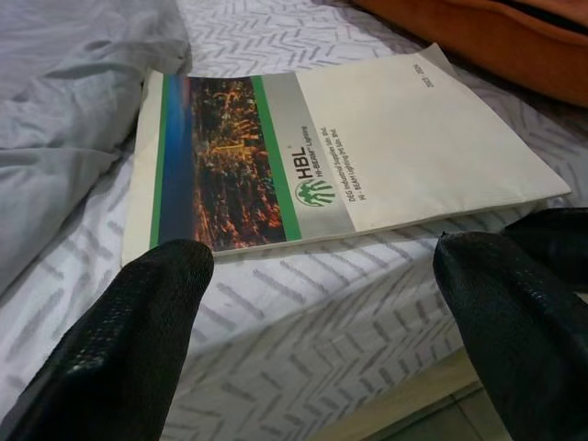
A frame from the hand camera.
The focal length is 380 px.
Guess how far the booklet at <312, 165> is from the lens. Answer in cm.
About 26.5cm.
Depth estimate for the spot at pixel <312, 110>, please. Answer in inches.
It's 12.2in away.
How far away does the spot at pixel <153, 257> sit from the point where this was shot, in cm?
It's about 8.2cm away.
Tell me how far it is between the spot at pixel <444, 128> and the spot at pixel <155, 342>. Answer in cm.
Estimated: 27.4cm.
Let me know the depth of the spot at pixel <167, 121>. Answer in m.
Somewhere near 0.294m.
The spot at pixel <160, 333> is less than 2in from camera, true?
No
